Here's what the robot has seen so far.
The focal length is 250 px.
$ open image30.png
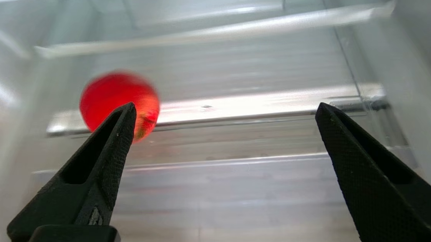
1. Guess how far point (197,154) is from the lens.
About 33.8 cm.
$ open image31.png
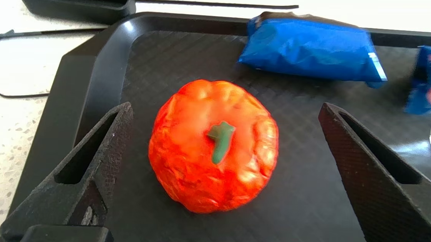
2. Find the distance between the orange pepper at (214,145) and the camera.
About 12.9 cm.
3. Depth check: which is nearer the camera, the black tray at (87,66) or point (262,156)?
Point (262,156).
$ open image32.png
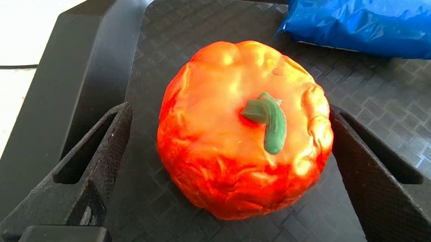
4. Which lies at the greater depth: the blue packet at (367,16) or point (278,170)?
The blue packet at (367,16).
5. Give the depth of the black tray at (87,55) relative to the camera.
About 13.4 cm.
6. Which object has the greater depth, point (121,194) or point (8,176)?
Point (121,194).
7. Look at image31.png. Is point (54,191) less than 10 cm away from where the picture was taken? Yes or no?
Yes.
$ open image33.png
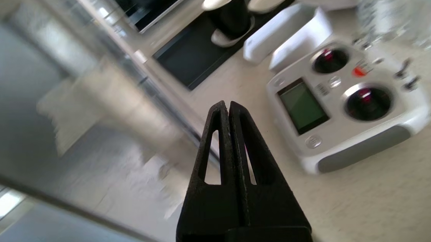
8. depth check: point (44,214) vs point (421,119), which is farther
Point (44,214).
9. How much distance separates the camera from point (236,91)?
About 48.3 cm.
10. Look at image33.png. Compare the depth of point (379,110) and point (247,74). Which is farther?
Point (247,74).
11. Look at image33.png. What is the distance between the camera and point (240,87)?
About 48.4 cm.
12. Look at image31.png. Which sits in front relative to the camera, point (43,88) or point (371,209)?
Point (371,209).
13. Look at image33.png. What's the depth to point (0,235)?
About 66.7 cm.
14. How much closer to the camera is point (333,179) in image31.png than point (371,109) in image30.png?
14.2 cm.
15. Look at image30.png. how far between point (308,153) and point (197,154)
About 14.5 cm.
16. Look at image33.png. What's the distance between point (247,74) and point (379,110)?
About 26.2 cm.
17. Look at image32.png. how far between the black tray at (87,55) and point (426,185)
About 15.6 cm.
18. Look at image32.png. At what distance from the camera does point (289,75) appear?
About 9.1 cm.
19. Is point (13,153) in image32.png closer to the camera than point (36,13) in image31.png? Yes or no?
Yes.
